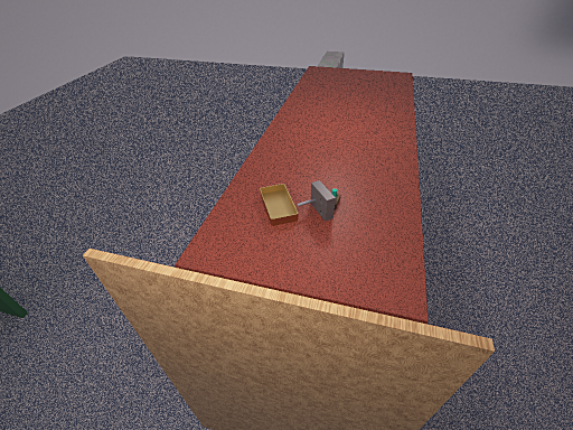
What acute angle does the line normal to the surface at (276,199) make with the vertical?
Around 0 deg.
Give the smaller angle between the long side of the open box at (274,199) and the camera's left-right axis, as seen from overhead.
Around 74 deg.
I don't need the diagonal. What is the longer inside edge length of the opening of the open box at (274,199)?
Around 17.6 cm.
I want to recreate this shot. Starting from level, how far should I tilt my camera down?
Around 42 deg.
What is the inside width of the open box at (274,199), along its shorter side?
Around 9.2 cm.
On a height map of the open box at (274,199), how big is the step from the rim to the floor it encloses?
Around 3.0 cm.
